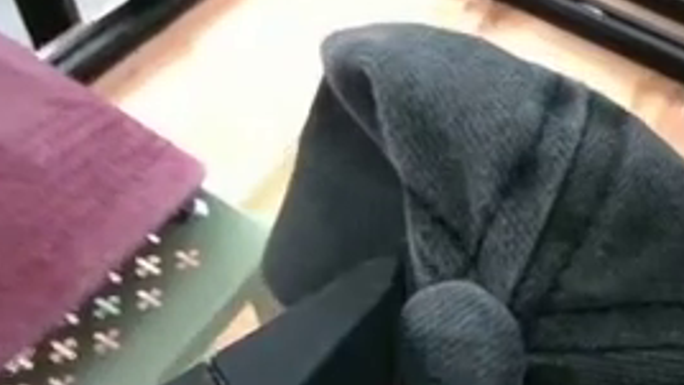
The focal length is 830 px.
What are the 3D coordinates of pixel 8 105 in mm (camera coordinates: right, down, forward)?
(-82, -22, 232)

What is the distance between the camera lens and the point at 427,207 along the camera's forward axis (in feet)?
0.395

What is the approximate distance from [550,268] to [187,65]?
444 millimetres

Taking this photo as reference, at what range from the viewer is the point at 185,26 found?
554 mm

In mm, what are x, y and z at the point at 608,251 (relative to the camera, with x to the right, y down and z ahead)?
(39, 9, 116)

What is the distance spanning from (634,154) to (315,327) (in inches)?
2.41

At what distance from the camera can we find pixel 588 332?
0.114 metres

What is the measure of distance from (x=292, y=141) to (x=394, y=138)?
14.65 inches

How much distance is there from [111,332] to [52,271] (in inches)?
1.91

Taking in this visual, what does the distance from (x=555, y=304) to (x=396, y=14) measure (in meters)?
0.463

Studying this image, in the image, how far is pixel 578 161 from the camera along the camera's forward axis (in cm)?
11.9

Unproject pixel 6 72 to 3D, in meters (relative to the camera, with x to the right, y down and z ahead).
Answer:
(-0.087, -0.032, 0.243)

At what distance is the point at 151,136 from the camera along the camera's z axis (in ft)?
0.837

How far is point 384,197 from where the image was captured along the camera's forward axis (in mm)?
132

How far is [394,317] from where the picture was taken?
0.102 metres

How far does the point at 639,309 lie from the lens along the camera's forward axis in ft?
0.374

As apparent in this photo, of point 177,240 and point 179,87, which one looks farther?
point 179,87

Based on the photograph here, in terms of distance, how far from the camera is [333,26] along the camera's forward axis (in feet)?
1.809

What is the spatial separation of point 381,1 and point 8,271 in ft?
1.308

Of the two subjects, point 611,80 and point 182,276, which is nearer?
point 182,276
